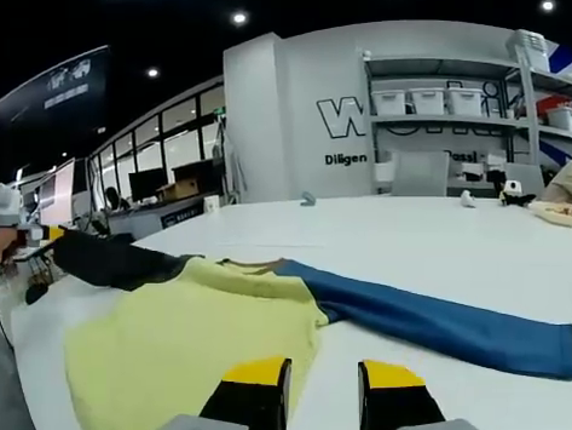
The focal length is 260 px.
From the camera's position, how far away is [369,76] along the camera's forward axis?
2.204 m

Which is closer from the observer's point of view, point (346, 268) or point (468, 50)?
point (346, 268)

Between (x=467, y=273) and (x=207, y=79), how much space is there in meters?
4.355

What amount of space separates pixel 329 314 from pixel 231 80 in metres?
3.172

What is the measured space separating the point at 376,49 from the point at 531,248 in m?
2.796

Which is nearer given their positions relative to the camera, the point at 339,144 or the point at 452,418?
the point at 452,418

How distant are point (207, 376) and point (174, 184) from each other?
8.267 feet

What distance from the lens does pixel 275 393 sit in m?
0.071

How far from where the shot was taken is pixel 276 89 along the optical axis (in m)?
2.604

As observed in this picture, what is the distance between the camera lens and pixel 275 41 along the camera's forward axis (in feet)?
8.298

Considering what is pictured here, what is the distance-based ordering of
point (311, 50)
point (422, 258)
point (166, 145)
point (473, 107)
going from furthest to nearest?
point (166, 145), point (311, 50), point (473, 107), point (422, 258)

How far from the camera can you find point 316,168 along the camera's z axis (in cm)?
289.4

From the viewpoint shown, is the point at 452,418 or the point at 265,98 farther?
the point at 265,98

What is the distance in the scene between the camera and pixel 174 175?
13.437ft

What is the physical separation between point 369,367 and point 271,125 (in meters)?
2.841

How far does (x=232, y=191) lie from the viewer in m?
2.860

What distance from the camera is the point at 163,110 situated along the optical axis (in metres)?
4.251

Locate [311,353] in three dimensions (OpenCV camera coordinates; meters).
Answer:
(0.022, 0.132, 0.219)

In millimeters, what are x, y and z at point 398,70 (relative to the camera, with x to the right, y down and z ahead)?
(1057, -1481, 2085)

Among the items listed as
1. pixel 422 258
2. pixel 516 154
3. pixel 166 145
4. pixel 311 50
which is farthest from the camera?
pixel 166 145

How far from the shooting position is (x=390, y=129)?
8.025 feet

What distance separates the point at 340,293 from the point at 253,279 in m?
0.132

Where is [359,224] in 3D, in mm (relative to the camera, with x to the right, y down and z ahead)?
(195, 24, 658)
